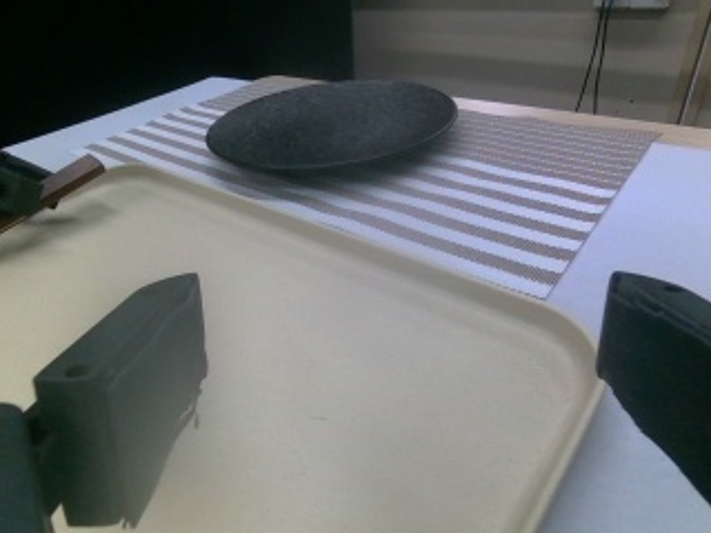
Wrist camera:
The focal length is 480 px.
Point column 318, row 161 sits 35.6 centimetres from the camera.
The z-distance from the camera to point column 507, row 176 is 33.0 centimetres.
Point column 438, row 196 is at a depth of 31.8 centimetres.
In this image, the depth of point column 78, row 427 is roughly 6.2 centimetres.
